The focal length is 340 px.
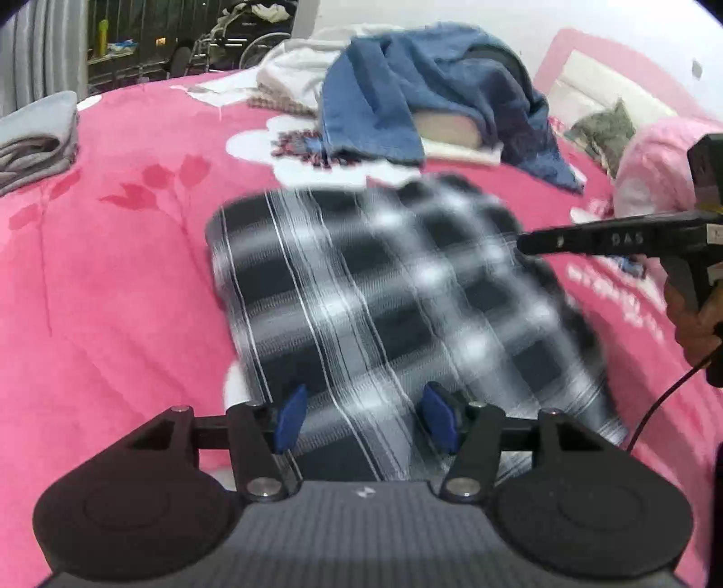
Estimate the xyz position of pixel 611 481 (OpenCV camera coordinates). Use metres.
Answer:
(0.052, 0.036, 0.051)

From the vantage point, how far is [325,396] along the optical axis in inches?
6.18

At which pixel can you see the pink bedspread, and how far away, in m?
(113, 293), 0.184 m

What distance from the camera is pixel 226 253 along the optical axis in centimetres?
19.5

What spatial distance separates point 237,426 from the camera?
8.6 cm

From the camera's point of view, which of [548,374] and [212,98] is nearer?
[548,374]

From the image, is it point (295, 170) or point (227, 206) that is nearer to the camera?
point (227, 206)

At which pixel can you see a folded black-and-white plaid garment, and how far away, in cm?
(389, 293), 19.9 cm

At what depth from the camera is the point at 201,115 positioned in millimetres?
401

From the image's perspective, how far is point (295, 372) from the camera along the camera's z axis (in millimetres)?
161

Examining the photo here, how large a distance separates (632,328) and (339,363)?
0.342 m

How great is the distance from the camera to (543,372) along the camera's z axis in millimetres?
182

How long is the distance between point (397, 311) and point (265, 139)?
315 millimetres

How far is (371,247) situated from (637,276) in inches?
17.39

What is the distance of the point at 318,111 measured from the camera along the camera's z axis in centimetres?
40.8

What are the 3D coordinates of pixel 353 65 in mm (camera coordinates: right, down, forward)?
(-16, -371, 414)

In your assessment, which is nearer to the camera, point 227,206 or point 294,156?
point 227,206

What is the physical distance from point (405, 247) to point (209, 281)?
134 millimetres

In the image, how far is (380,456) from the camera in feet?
0.475
